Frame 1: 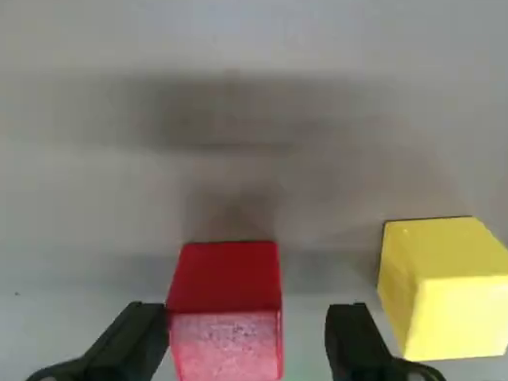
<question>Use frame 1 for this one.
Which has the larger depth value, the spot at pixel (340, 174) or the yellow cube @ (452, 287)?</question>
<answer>spot at pixel (340, 174)</answer>
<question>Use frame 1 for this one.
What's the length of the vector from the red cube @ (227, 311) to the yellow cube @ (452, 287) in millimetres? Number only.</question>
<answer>91</answer>
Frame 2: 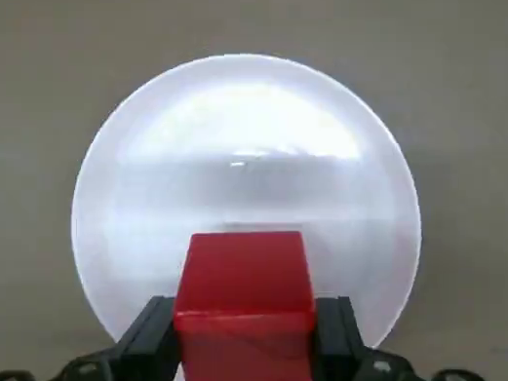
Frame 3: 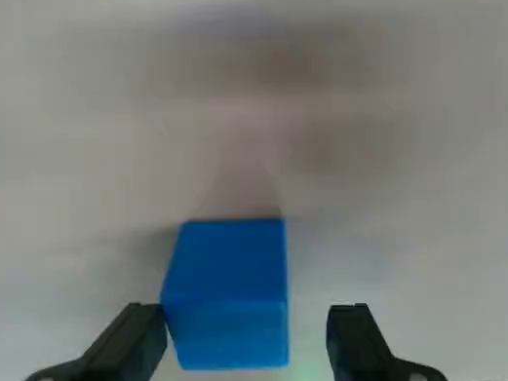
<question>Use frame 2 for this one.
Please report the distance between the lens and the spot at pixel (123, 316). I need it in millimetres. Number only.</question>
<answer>216</answer>
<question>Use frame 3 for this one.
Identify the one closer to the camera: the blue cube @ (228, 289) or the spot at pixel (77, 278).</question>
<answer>blue cube @ (228, 289)</answer>
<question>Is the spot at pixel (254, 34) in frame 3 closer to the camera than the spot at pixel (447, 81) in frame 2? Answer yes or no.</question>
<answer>yes</answer>
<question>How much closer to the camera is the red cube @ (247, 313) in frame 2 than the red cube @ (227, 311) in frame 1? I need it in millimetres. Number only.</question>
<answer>26</answer>
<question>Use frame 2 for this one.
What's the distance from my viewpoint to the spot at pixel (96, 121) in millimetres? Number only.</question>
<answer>222</answer>
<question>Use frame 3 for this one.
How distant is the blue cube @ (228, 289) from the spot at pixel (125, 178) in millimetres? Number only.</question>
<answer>71</answer>
